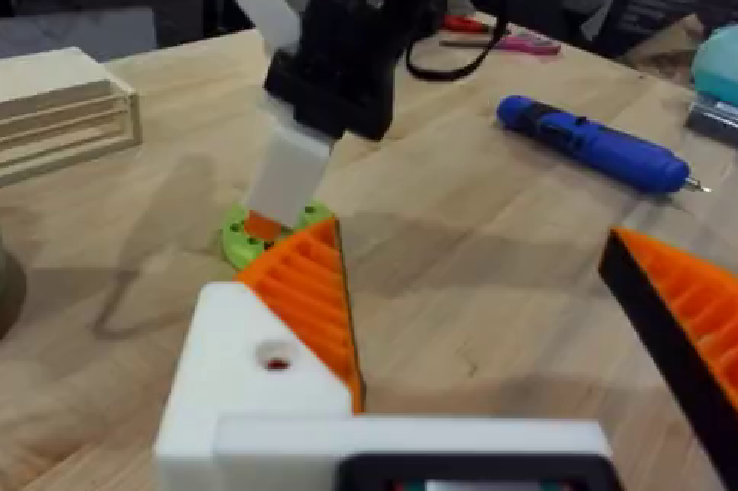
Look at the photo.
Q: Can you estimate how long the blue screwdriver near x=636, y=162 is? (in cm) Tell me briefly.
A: Approximately 22.9 centimeters.
